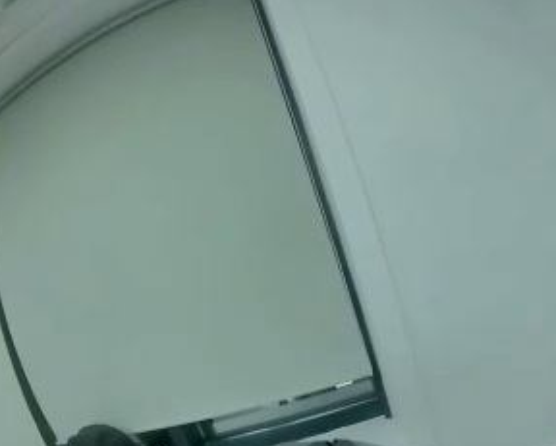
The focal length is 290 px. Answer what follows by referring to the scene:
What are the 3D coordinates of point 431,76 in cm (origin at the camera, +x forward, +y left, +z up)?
(88.2, -48.3, 51.5)

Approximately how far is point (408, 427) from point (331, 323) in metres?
0.444

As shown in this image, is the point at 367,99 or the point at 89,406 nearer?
the point at 367,99

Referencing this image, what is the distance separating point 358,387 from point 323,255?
63.2 cm

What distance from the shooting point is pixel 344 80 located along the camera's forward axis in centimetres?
92.0

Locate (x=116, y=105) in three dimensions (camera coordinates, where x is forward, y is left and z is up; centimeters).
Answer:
(129.1, 72.8, 55.1)

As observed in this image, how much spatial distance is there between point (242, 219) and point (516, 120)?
103.0 cm

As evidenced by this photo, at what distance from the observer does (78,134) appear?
130.5 cm

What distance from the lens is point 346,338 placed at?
95.7 cm

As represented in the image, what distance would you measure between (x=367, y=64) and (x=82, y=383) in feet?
5.589

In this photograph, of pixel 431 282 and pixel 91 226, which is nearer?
pixel 431 282

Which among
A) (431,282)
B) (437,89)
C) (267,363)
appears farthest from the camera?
(267,363)

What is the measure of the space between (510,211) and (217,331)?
1.101 meters

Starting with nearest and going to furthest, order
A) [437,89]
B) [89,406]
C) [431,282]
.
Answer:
1. [431,282]
2. [437,89]
3. [89,406]

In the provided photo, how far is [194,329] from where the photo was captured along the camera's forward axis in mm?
1052

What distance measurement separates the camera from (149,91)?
1270mm

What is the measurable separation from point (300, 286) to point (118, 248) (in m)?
0.758

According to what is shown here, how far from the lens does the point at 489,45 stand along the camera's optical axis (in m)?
0.877

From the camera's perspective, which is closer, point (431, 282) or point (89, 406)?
point (431, 282)

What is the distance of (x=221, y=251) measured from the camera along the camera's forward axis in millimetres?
1086

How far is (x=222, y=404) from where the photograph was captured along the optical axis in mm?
984

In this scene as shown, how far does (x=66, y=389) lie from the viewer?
1113mm

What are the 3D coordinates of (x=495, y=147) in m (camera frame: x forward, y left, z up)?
(0.805, -0.682, 0.282)
